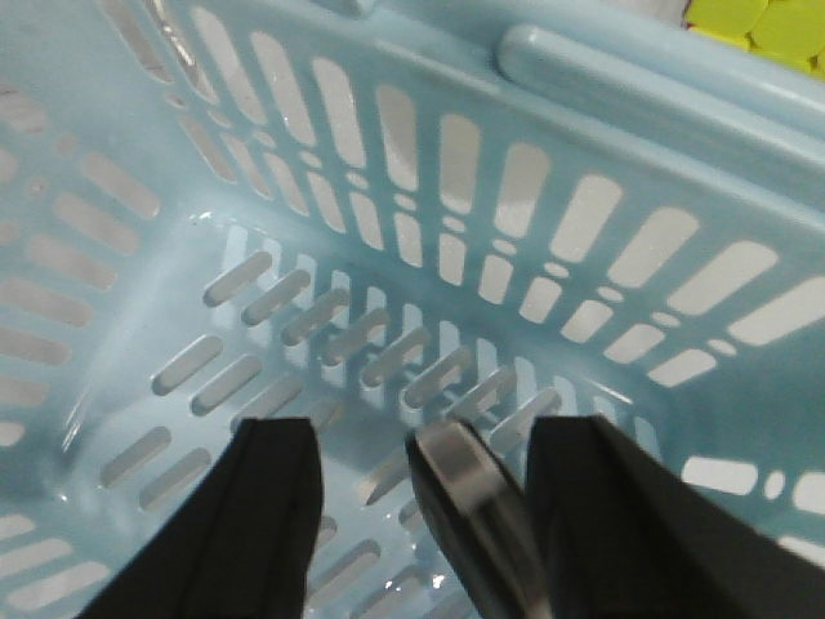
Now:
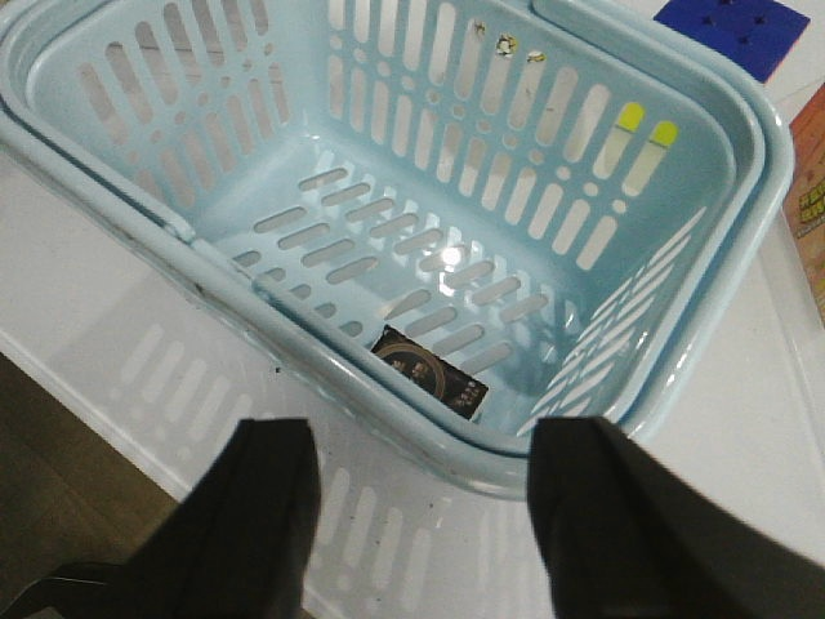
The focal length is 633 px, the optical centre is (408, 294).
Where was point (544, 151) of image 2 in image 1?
[571, 267]
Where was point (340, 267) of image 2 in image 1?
hidden
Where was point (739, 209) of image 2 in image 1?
out of view
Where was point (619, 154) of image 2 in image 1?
[722, 295]
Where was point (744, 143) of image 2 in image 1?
out of view
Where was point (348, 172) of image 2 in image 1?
[273, 256]
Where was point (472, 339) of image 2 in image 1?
hidden
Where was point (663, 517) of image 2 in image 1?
on the gripper
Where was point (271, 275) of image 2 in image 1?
[190, 463]
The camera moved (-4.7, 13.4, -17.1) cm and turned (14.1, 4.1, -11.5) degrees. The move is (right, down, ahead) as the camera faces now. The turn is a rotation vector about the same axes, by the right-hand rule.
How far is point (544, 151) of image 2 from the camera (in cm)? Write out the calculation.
Same point in image 1: (571, 267)
Lens distortion: small
Corrected for the turn = (571, 267) rotated by (-14.1, -4.1, 11.5) degrees = (513, 452)
Disparity in y = 452 - 151 = 301 px
Pixels from centre = 452 - 294 = 158 px
Depth = (focal length · move down - pixels from centre · move ahead) / disparity = (633 · 13.4 - 158 · (-17.1)) / 301 = (8482.2 - (-2701.8)) / 301 = 11184 / 301 = 37.2 cm
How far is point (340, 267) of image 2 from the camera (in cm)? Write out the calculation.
Same point in image 1: hidden, so can't triangulate
Depth by eye ≈ 43.5 cm
